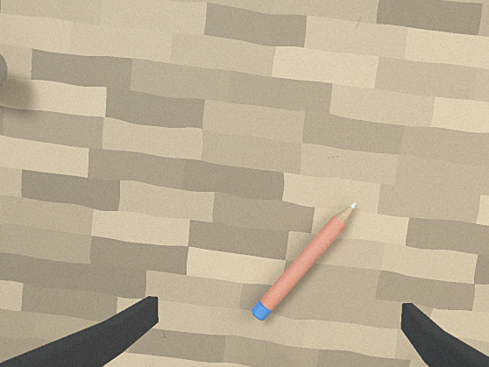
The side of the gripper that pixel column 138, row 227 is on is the left.
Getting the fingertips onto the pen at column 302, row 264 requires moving one centimetre to the right, zero centimetres up and eight centimetres forward.
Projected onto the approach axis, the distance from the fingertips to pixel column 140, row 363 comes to nine centimetres.
